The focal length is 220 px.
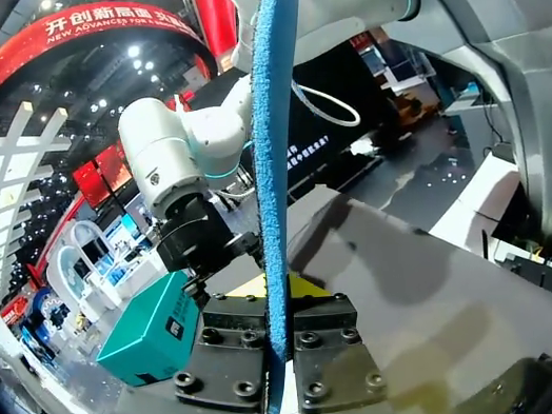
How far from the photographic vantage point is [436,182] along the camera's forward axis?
1582mm

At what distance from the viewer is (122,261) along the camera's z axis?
4368 millimetres

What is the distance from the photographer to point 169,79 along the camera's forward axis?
18.492ft

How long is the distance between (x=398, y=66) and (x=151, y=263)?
7.24 meters

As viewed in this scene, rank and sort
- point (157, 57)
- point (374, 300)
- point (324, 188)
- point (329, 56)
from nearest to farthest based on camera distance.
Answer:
point (374, 300), point (324, 188), point (329, 56), point (157, 57)

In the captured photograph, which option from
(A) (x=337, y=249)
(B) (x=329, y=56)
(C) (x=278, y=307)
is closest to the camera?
(C) (x=278, y=307)

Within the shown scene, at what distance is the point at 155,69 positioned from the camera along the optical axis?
481.2 cm

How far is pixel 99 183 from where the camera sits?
17.009ft

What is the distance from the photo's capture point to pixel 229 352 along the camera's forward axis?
6.7 centimetres

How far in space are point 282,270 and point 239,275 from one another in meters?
0.68

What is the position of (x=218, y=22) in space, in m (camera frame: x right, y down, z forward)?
(-1.527, -4.544, 4.015)

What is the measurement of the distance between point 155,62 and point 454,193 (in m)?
6.91

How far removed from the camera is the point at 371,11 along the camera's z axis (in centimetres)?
21.6

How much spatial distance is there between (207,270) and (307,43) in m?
0.33

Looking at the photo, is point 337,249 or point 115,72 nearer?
point 337,249

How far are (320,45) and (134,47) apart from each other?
5737mm

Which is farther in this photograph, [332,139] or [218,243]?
[332,139]

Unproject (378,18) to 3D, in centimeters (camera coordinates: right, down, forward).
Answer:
(16.2, -30.1, 23.2)

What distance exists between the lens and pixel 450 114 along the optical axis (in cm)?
74.5

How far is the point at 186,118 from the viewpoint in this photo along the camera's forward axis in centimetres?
34.2

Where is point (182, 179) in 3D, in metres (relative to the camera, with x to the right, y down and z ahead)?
(-0.117, -0.033, 0.260)

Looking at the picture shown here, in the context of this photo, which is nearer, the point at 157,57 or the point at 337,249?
the point at 337,249

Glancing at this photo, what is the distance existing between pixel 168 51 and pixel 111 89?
1.98 meters
